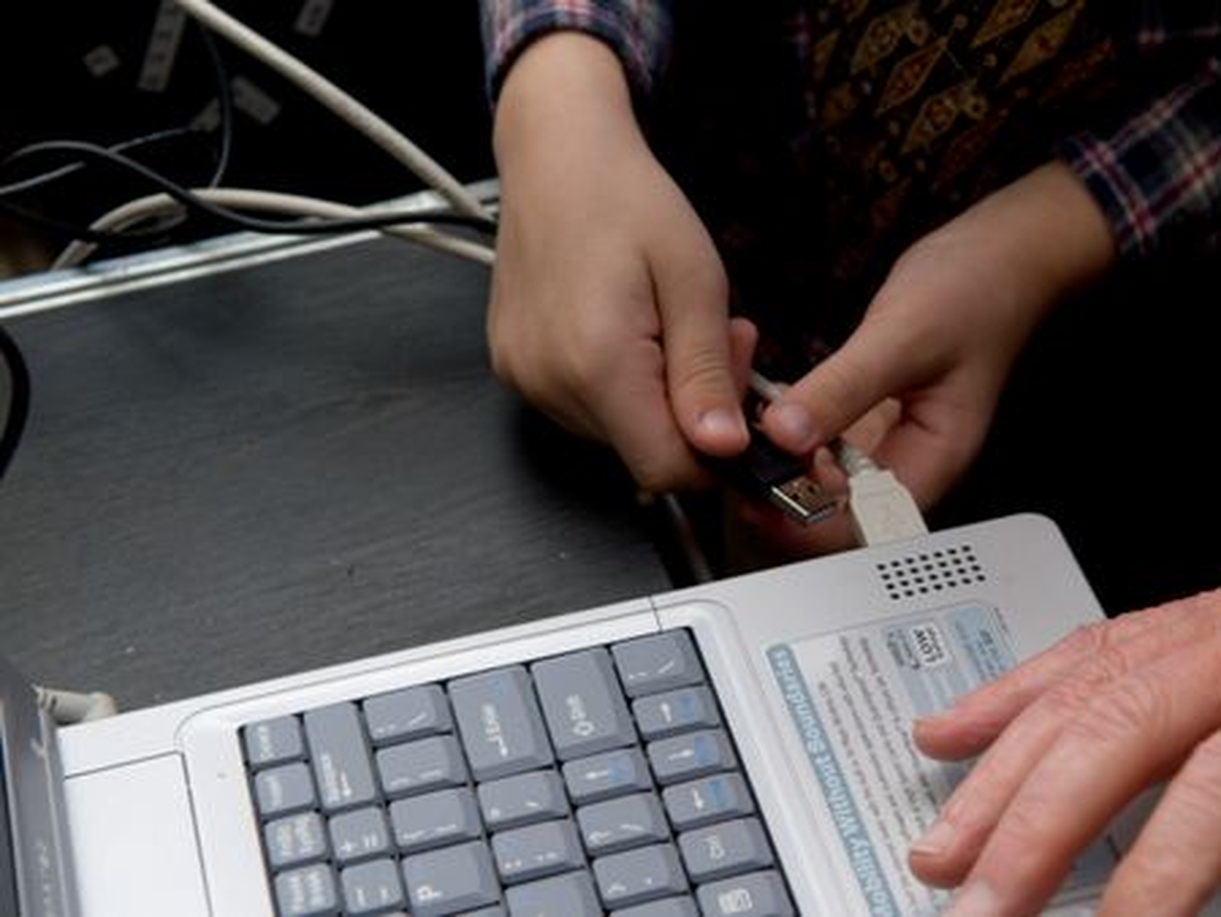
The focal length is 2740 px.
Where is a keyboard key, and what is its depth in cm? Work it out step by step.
Position in the image: (500, 723)
Edge pixels: (481, 674), (519, 771)
Span in pixels = √((519 - 481)² + (771 - 674)²) = 104 px
True span ≈ 3.3 cm
Depth = focal length × true span / span in pixels = 2740 × 3.3 / 104 = 86.9 cm
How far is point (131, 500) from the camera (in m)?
0.979
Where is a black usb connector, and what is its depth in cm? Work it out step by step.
Position in the image: (777, 478)
Edge pixels: (712, 459), (834, 511)
Span in pixels = √((834 - 712)² + (511 - 459)²) = 133 px
True span ≈ 4.8 cm
Depth = focal length × true span / span in pixels = 2740 × 4.8 / 133 = 98.9 cm
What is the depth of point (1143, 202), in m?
1.192
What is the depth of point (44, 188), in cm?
109.0
